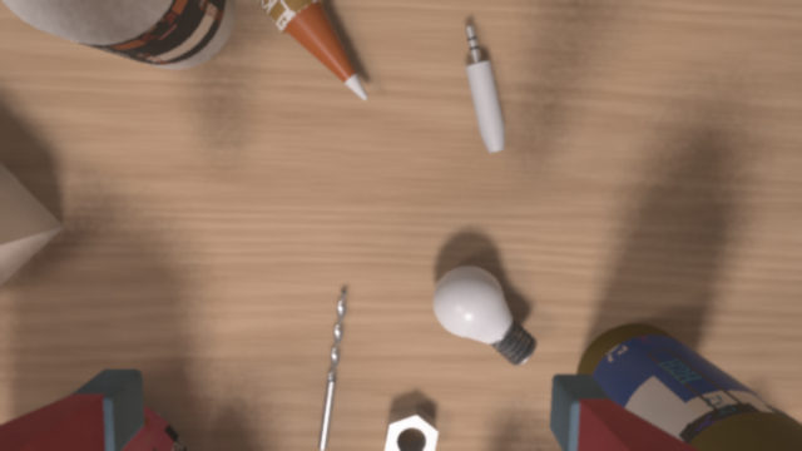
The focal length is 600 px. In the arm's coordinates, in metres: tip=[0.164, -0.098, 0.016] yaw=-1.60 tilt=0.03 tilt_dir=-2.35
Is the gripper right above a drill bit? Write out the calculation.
Drill bit: pixel (332, 376)
Going straight down, the gripper lands at: (359, 302)
Error right in the image ≈ -0.010 m
Error up in the image ≈ -0.029 m
Image right, in the arm's axes = (cos(yaw), sin(yaw)) = (cos(-1.60), sin(-1.60)) = (-0.029, -1.000)
Image up, in the arm's axes = (-sin(yaw), cos(yaw)) = (1.000, -0.029)
Move = error right · image right + error up · image up = -0.010 · (-0.029, -1.000) + (-0.029) · (1.000, -0.029) = (-0.029, 0.011) m
Goal = tip + move = (0.164, -0.098) + (-0.029, 0.011) = (0.135, -0.087) m
Length of the move = √((-0.029)² + 0.011²) = 0.031 m
Lined up (within 0.02 m)? 0.031 ≥ 0.02, so no
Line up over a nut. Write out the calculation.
Nut: pixel (406, 421)
Going straight down, the gripper lands at: (359, 302)
Error right in the image ≈ 0.019 m
Error up in the image ≈ -0.045 m
Image right, in the arm's axes = (cos(yaw), sin(yaw)) = (cos(-1.60), sin(-1.60)) = (-0.029, -1.000)
Image up, in the arm's axes = (-sin(yaw), cos(yaw)) = (1.000, -0.029)
Move = error right · image right + error up · image up = 0.019 · (-0.029, -1.000) + (-0.045) · (1.000, -0.029) = (-0.046, -0.018) m
Goal = tip + move = (0.164, -0.098) + (-0.046, -0.018) = (0.118, -0.116) m
Length of the move = √((-0.046)² + (-0.018)²) = 0.049 m
Lined up before the move (within 0.02 m)? 0.049 ≥ 0.02, so no
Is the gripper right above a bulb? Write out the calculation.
Bulb: pixel (481, 313)
Going straight down, the gripper lands at: (359, 302)
Error right in the image ≈ 0.045 m
Error up in the image ≈ 0.003 m
Image right, in the arm's axes = (cos(yaw), sin(yaw)) = (cos(-1.60), sin(-1.60)) = (-0.029, -1.000)
Image up, in the arm's axes = (-sin(yaw), cos(yaw)) = (1.000, -0.029)
Move = error right · image right + error up · image up = 0.045 · (-0.029, -1.000) + 0.003 · (1.000, -0.029) = (0.002, -0.045) m
Goal = tip + move = (0.164, -0.098) + (0.002, -0.045) = (0.166, -0.143) m
Length of the move = √(0.002² + (-0.045)²) = 0.045 m
Lined up (within 0.02 m)? 0.045 ≥ 0.02, so no
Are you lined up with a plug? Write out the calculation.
Plug: pixel (485, 97)
Going straight down, the gripper lands at: (359, 302)
Error right in the image ≈ 0.047 m
Error up in the image ≈ 0.080 m
Image right, in the arm's axes = (cos(yaw), sin(yaw)) = (cos(-1.60), sin(-1.60)) = (-0.029, -1.000)
Image up, in the arm's axes = (-sin(yaw), cos(yaw)) = (1.000, -0.029)
Move = error right · image right + error up · image up = 0.047 · (-0.029, -1.000) + 0.080 · (1.000, -0.029) = (0.079, -0.049) m
Goal = tip + move = (0.164, -0.098) + (0.079, -0.049) = (0.243, -0.147) m
Length of the move = √(0.079² + (-0.049)²) = 0.093 m
Lined up (within 0.02 m)? 0.093 ≥ 0.02, so no
